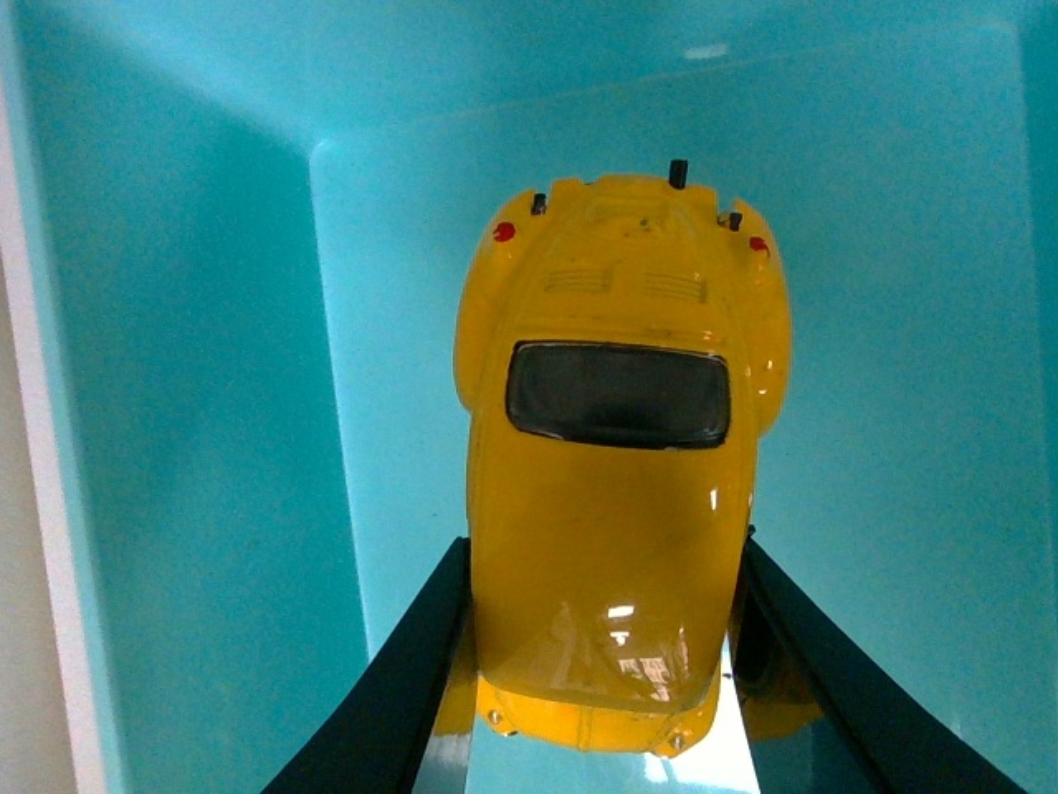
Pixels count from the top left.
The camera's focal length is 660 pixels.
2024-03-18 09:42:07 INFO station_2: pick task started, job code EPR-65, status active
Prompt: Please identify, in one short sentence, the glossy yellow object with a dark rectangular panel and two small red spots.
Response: It is a toy car.

Prompt: Give me a length estimate for the toy seen at (622, 482).
Response: 7.9 cm.

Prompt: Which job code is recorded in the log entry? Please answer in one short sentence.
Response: The recorded job code is EPR-65.

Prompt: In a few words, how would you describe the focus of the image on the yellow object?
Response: Reasonably sharp, with slight graininess.

Prompt: Width of the toy seen at (622, 482) please.
Response: 3.6 cm.

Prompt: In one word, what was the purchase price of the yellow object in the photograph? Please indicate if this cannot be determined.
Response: Undeterminable

